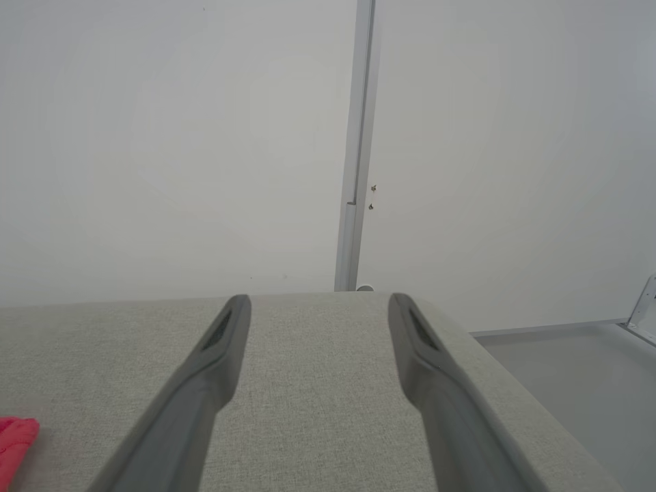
Camera-to-point at <511, 103> range? Answer in a sentence. It's about 75.0cm away.
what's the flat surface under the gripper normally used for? it's normally used for putting things on while you work with them.
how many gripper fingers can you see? there are two gripper fingers in view.
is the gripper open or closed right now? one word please open
What's the distance from my viewpoint to the plain white wall panel at <114, 137>? Tell me briefly. Estimated at 49.9cm.
From this vantage point, how far off is the point at <132, 93>? Answer in a sentence. It's about 48.8cm away.
